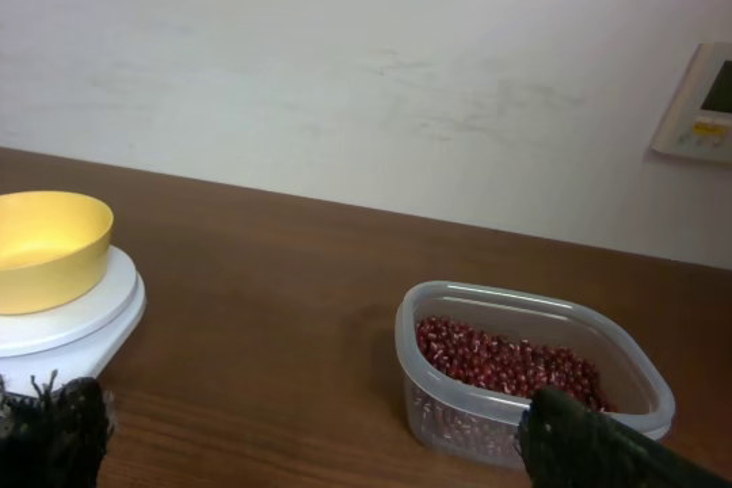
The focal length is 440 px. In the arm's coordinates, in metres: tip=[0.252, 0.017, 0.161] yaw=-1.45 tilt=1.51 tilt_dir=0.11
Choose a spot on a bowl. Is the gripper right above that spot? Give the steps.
Bowl: pixel (15, 248)
Spot straight below the gripper: below the picture
Offset right in the picture ≈ -0.239 m
Offset up in the picture ≈ 0.243 m
Picture right, in the arm's axes = (cos(yaw), sin(yaw)) = (cos(-1.45), sin(-1.45)) = (0.121, -0.993)
Picture up, in the arm's axes = (-sin(yaw), cos(yaw)) = (0.993, 0.121)
Move = offset right * picture right + offset up * picture up = -0.239 * (0.121, -0.993) + 0.243 * (0.993, 0.121) = (0.212, 0.267) m
New position = tip + move = (0.252, 0.017) + (0.212, 0.267) = (0.464, 0.284) m
Length of the move = sqrt(0.212^2 + 0.267^2) = 0.341 m
Lined up (within 0.02 m)? 0.341 >= 0.02, so no
